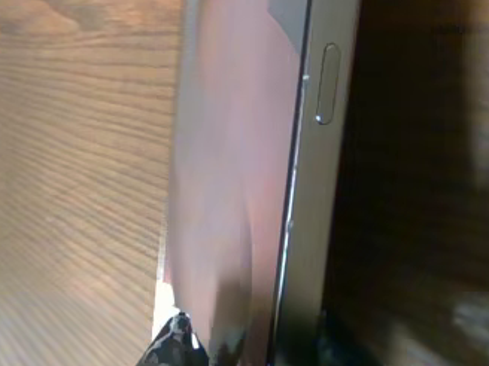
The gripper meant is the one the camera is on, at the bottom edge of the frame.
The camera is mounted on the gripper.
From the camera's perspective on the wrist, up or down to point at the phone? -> In the camera picture, the vertical way to aim at the phone is up.
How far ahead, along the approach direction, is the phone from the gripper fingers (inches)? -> In the pointing direction, the distance still to close between the jaws and the phone is 0.4 inches.
